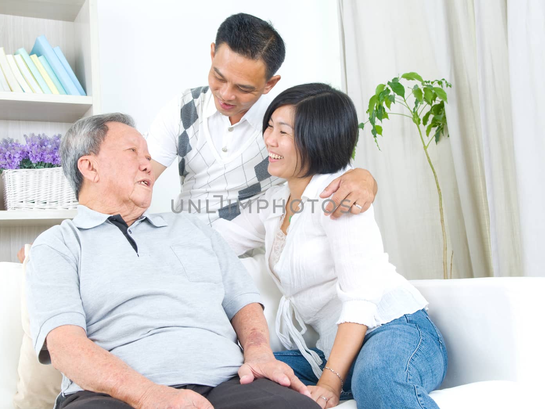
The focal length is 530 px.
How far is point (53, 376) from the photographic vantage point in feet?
4.18

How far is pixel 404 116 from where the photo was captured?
272 cm

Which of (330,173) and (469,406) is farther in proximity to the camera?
(330,173)

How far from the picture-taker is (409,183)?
2703 mm

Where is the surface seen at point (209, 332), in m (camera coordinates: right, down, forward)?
(-0.14, 0.28, 1.17)

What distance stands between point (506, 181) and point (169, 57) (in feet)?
5.98

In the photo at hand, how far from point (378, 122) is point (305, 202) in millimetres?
1603

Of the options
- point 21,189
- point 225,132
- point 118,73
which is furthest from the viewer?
point 118,73

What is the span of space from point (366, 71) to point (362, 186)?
5.91 feet

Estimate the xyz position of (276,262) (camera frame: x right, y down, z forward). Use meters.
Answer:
(0.01, 0.17, 1.51)

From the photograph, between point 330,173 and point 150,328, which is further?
point 330,173

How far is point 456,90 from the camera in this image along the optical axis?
7.73ft

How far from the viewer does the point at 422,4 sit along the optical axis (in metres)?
2.55

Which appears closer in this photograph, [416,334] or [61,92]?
[416,334]

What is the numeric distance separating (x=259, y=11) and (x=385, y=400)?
260cm

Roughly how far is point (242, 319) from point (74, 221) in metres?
0.47

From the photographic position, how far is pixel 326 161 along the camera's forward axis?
1504mm

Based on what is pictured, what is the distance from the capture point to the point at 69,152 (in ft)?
4.41

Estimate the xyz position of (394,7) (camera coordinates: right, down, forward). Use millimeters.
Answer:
(639, -1030, 2795)

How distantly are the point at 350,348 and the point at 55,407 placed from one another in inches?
26.7

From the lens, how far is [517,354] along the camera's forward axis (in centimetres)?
125

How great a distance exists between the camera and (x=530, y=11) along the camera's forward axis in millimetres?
1890

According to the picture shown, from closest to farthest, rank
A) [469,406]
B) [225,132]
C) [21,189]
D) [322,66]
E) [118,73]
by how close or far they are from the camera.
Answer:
[469,406] → [225,132] → [21,189] → [118,73] → [322,66]
